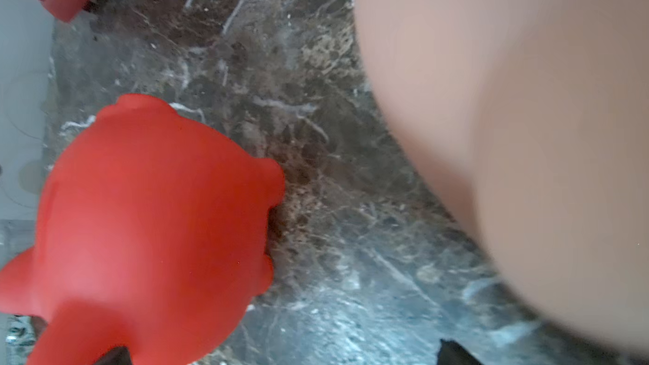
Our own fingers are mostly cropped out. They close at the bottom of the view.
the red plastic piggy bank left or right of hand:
Left.
